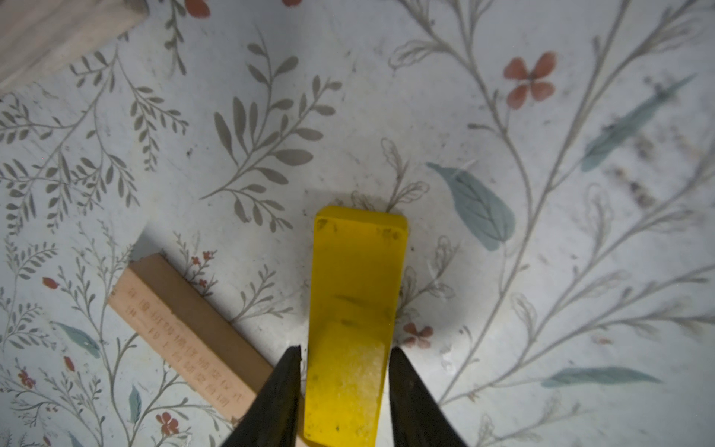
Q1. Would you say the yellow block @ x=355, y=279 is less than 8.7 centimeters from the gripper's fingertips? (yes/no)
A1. yes

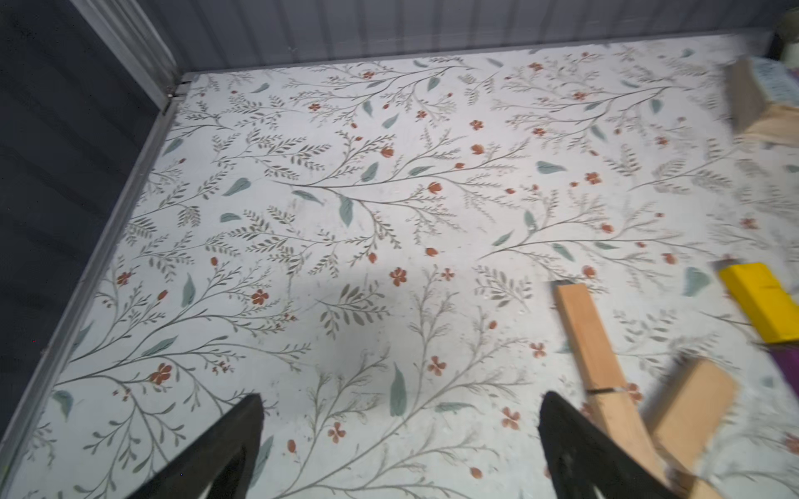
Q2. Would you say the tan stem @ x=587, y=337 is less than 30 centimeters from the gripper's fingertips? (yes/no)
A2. yes

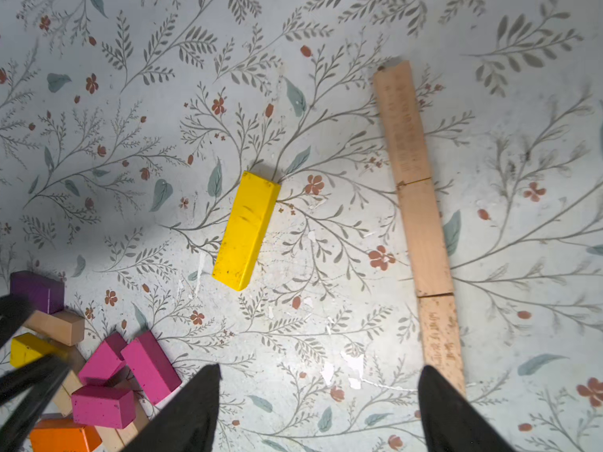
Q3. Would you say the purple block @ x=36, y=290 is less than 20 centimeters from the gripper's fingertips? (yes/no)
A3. no

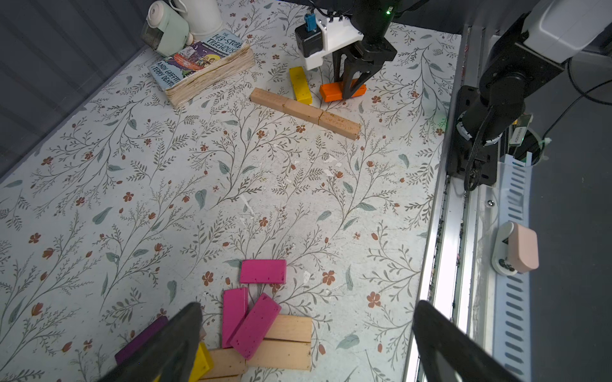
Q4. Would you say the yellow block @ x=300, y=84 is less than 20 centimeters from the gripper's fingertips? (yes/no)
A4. no

